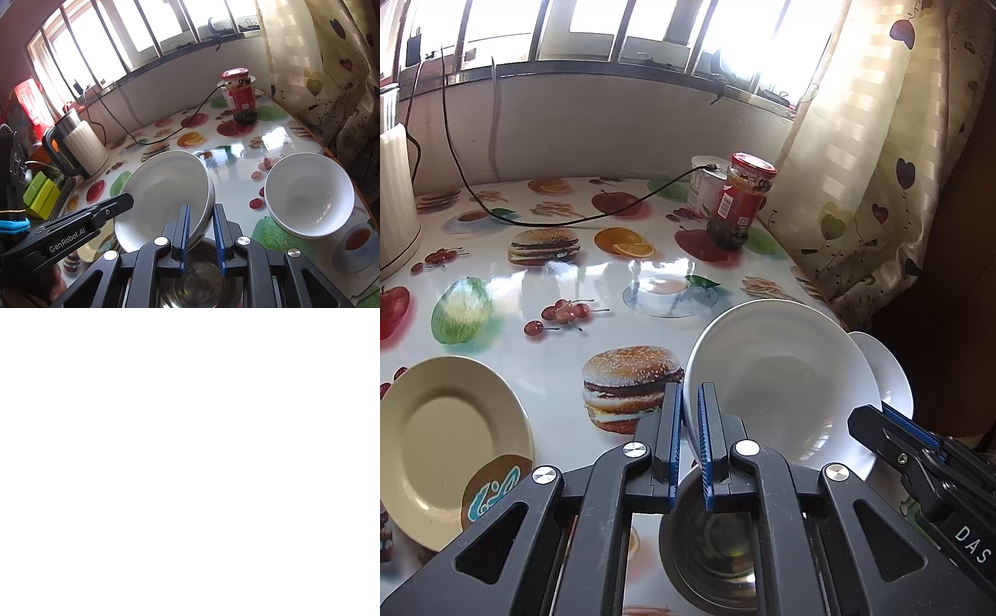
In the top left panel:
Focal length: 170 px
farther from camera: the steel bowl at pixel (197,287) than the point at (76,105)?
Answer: No
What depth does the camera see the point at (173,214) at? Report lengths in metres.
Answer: About 0.161 metres.
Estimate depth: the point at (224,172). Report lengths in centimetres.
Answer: Around 30.7 centimetres.
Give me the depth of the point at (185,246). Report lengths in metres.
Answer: That's 0.074 metres.
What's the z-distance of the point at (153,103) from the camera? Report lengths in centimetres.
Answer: Roughly 61.4 centimetres from the viewpoint.
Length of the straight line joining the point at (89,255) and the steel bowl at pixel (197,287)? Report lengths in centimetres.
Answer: The distance is about 21.8 centimetres.
